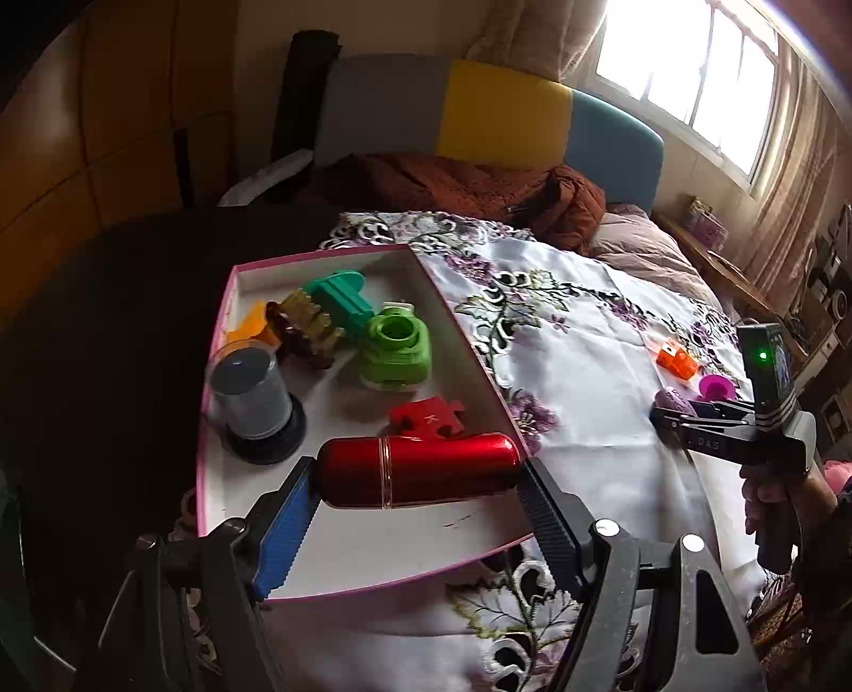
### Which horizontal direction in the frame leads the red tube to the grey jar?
left

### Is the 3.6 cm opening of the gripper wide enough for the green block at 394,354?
no

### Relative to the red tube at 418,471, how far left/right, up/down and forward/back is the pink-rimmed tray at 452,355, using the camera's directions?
right 2.6 cm, up 4.5 cm, forward 15.0 cm

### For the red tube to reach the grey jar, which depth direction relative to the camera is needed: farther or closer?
farther

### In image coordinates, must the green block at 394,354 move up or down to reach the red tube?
down

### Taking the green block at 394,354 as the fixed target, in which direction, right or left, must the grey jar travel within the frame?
right

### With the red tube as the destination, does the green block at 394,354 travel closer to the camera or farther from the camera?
closer

